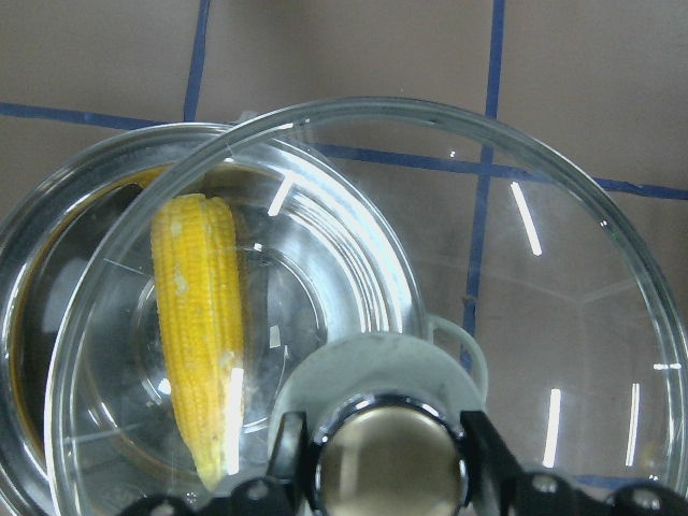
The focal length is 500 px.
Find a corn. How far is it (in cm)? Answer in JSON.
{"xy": [191, 231], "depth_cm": 29.3}
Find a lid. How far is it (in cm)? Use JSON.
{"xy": [519, 252], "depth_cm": 39.9}
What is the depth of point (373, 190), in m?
0.396
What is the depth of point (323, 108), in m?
0.191
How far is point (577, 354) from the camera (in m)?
0.397
